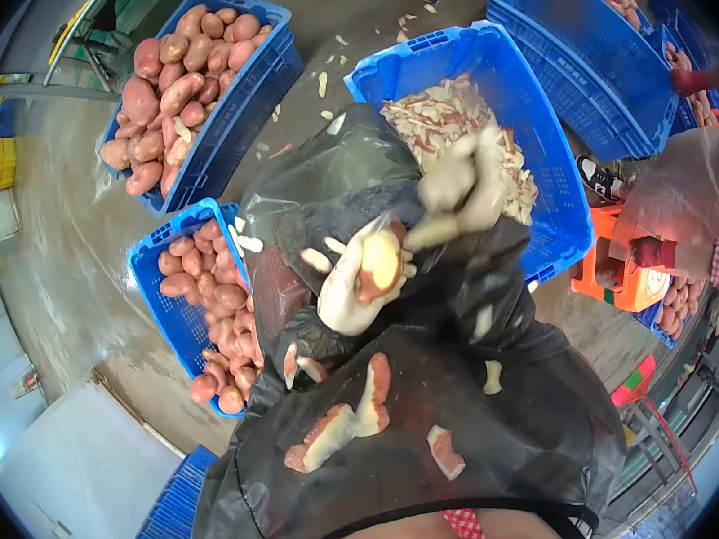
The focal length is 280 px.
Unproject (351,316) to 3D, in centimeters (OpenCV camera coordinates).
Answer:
(-0.9, 5.5, 32.2)

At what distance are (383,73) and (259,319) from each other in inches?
21.40

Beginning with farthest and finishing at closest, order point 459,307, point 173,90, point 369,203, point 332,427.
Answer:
1. point 173,90
2. point 369,203
3. point 459,307
4. point 332,427

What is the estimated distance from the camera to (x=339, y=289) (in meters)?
0.31

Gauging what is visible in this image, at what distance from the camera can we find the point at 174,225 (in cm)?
52.4

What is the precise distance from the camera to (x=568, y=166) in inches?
17.69

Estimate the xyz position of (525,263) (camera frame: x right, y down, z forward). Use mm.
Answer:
(394, -12, 567)

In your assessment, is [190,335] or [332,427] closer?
[332,427]

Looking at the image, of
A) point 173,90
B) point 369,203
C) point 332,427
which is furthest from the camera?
point 173,90

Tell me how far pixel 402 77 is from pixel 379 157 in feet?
1.26

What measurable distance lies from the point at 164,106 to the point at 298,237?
17.46 inches

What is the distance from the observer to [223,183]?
75.7cm

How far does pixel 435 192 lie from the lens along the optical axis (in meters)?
0.24

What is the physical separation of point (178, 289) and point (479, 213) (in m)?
0.74

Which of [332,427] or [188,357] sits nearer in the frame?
[332,427]

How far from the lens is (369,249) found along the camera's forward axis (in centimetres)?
29.6

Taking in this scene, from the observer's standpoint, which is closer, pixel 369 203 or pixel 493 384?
pixel 493 384

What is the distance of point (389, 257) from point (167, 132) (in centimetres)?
58.3

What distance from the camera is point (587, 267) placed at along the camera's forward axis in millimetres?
708

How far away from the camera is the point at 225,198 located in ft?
2.59

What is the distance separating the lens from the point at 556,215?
60.6 cm

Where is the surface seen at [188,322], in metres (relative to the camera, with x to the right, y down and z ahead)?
(-0.537, 0.169, 0.734)

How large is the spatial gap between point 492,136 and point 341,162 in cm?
19.6
